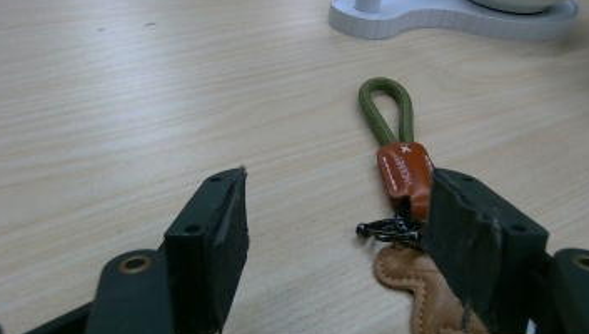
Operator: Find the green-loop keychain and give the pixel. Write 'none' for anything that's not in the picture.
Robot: (389, 114)
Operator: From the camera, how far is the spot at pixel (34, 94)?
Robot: 19.9 cm.
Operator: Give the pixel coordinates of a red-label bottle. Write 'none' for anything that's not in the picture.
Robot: none
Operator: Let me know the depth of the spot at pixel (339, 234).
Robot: 14.4 cm.
